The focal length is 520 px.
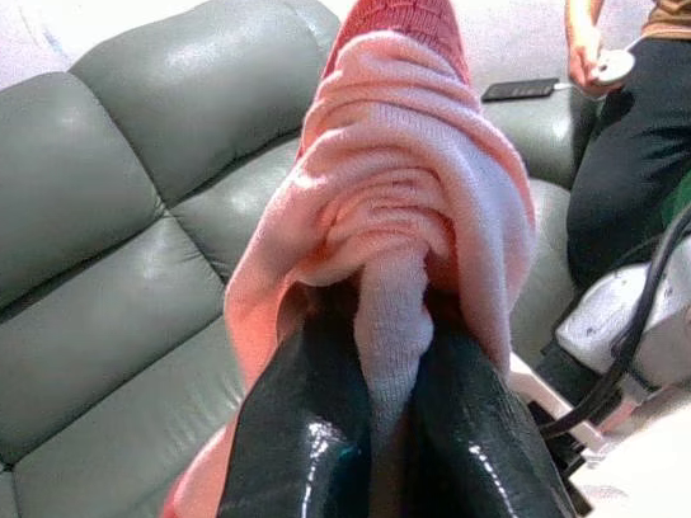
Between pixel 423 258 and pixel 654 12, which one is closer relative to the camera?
pixel 423 258

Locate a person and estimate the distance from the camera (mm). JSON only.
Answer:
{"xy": [656, 93], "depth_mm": 926}

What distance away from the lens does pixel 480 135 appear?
0.254 ft

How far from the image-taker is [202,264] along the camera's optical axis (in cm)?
105.6

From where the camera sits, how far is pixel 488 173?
7.8 cm

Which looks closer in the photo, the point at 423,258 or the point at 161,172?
the point at 423,258

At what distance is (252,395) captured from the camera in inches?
2.56

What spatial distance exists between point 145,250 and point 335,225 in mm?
1014

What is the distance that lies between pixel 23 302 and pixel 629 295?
0.972 m

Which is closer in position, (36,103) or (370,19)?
(370,19)

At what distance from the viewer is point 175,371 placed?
0.914m

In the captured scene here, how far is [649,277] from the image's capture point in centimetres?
25.5

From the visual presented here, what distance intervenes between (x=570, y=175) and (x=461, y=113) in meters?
1.054

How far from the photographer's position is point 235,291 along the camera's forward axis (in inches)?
3.66

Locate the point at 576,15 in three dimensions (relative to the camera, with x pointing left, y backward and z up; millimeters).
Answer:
(-415, -939, 438)

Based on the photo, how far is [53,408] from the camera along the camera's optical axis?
879 millimetres

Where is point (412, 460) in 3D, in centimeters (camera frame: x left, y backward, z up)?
(-0.8, -6.3, -2.5)

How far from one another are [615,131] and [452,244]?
101.9 centimetres
